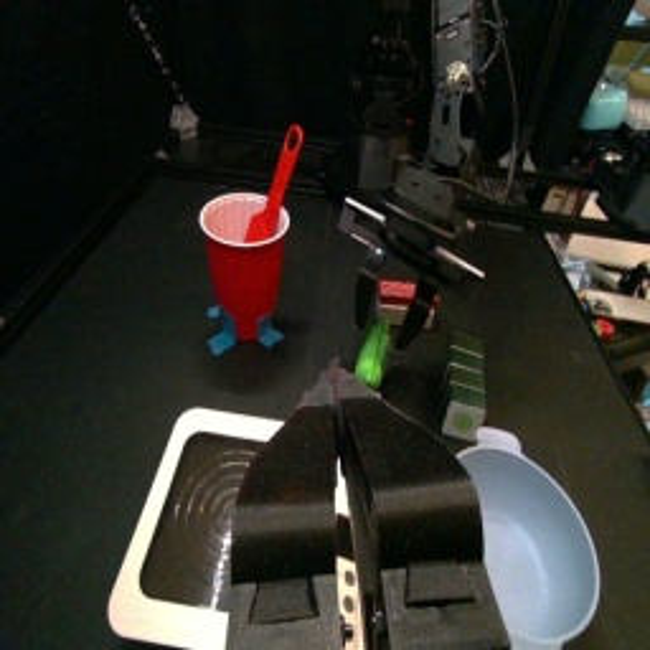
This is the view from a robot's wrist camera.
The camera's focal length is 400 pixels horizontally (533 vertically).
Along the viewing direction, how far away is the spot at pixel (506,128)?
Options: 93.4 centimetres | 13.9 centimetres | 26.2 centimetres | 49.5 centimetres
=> 93.4 centimetres
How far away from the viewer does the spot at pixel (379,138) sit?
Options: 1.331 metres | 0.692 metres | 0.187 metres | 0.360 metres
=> 0.692 metres
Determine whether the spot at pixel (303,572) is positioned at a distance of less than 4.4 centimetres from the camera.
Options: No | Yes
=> No
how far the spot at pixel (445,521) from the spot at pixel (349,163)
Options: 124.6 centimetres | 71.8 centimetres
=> 71.8 centimetres
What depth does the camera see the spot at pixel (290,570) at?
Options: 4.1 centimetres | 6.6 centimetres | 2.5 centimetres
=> 6.6 centimetres
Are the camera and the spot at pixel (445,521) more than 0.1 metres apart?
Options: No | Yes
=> No
